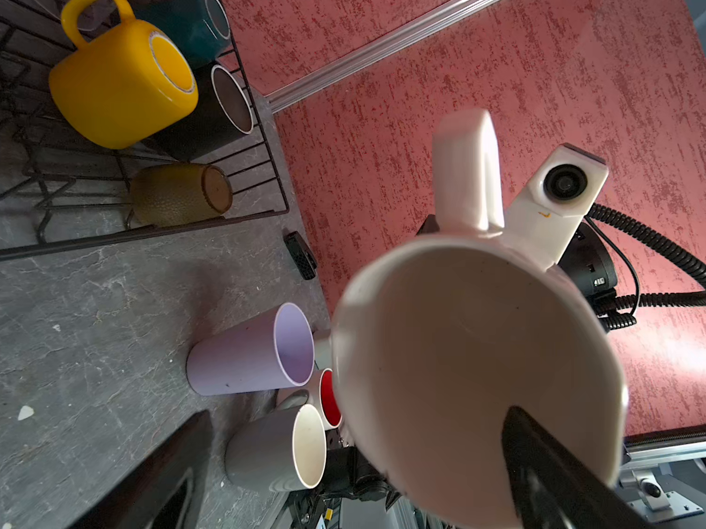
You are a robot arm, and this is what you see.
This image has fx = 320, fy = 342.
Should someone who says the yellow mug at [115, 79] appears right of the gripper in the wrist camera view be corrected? yes
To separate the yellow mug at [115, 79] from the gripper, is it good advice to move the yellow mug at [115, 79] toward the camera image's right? no
